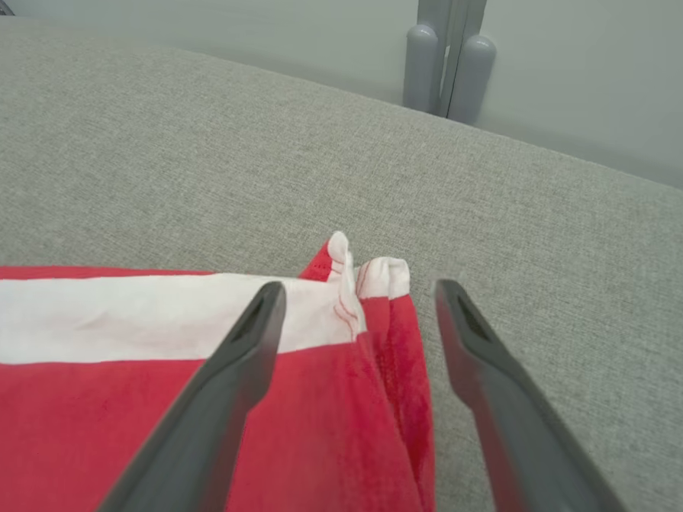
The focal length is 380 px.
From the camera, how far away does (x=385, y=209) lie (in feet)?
0.656

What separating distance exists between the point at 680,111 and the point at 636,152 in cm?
7.2

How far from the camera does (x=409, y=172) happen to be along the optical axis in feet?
0.701

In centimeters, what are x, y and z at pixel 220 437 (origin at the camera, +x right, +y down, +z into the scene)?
(-2.1, 3.2, 6.5)

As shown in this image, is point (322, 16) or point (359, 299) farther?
point (322, 16)

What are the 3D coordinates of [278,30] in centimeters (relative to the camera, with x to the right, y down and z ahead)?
(-9.3, -33.3, 55.8)

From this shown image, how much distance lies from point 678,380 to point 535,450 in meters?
0.142

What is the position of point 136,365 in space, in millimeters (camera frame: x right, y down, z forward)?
(-84, 45, 152)

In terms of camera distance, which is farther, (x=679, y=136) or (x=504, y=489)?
(x=679, y=136)

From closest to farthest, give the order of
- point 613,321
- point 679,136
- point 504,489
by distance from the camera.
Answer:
point 504,489 → point 613,321 → point 679,136

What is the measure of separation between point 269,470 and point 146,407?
0.055 metres

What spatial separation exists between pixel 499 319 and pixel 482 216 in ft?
0.189

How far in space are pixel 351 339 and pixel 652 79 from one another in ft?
1.503

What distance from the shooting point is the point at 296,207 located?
20.2 cm

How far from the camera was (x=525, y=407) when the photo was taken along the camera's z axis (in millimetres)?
67

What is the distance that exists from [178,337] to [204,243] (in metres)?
0.055

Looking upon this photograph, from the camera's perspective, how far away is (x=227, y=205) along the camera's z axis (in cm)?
20.4

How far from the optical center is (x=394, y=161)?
0.717 feet

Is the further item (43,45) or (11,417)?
(43,45)

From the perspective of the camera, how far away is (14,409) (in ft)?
0.479

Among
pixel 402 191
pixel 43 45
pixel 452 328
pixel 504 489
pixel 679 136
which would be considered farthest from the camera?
pixel 679 136

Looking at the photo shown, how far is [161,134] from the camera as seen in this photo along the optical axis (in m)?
0.236

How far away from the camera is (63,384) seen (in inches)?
5.88
